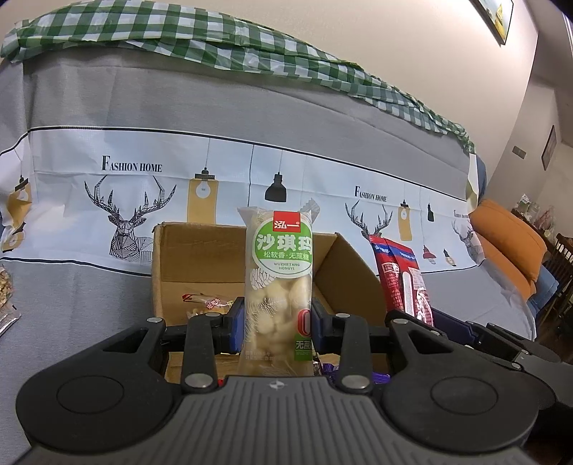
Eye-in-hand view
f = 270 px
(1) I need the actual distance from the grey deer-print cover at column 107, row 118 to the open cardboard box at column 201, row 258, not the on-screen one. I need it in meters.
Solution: About 0.338 m
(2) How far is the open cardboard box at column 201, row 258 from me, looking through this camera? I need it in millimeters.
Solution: About 349 mm
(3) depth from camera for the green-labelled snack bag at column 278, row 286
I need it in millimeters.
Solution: About 141 mm
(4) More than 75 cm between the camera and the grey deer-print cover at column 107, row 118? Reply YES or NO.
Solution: NO
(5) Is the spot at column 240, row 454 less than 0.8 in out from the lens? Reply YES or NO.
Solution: NO
